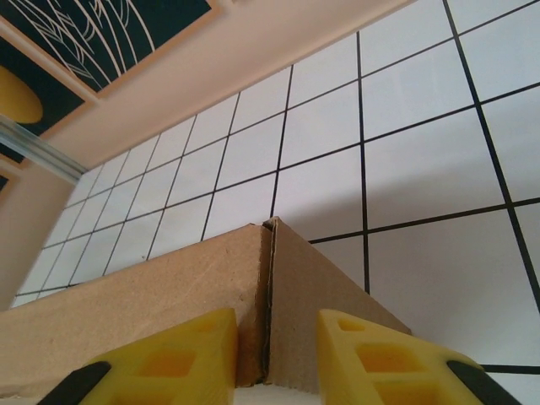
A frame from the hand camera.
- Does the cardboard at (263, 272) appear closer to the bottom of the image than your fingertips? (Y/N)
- N.
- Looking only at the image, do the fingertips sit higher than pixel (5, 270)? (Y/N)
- N.
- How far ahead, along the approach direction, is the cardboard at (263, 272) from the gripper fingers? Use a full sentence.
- The forward offset of the cardboard at (263, 272) from the gripper's fingertips along the approach axis is 16 millimetres.
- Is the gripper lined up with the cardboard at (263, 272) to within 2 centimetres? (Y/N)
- Y
